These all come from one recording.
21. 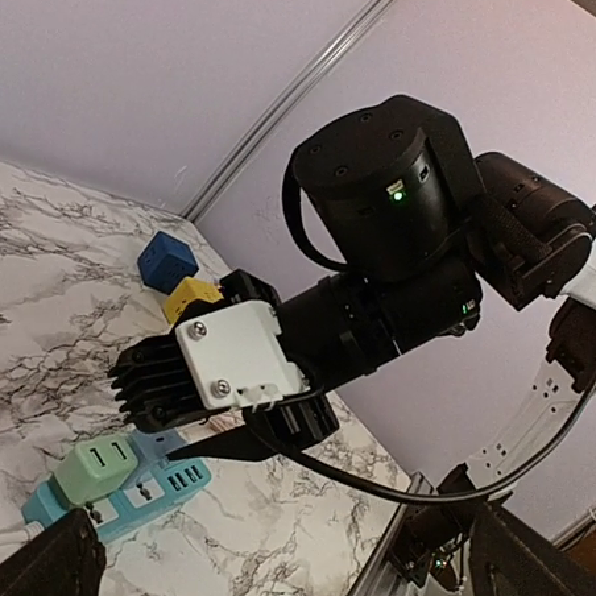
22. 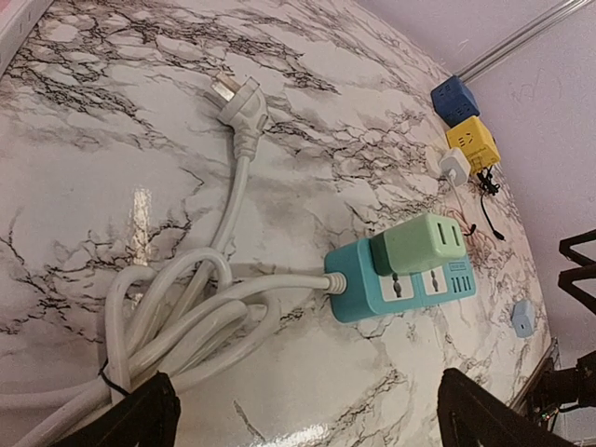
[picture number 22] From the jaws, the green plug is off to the right as seen in the photo.
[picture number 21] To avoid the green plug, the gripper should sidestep right.
